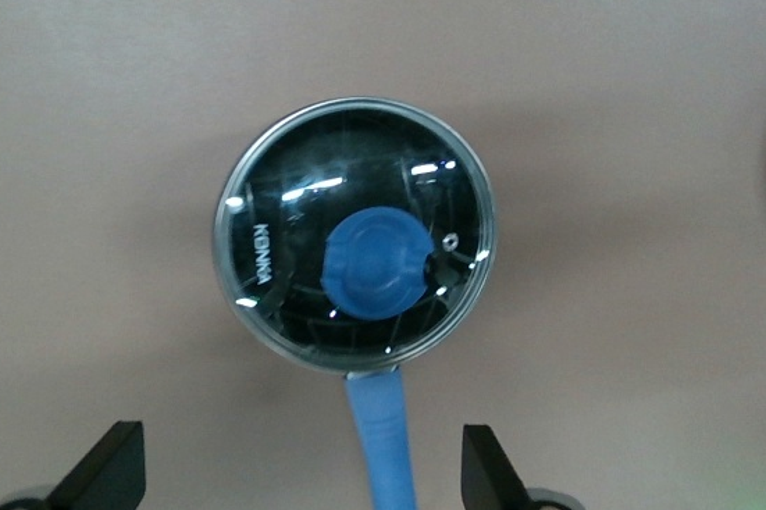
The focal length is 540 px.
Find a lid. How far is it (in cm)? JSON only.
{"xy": [356, 231], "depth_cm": 28.2}
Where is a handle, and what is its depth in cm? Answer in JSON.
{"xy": [387, 460], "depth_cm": 36.9}
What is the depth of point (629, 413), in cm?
49.5
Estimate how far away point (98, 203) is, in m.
0.377
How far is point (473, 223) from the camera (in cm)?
34.2
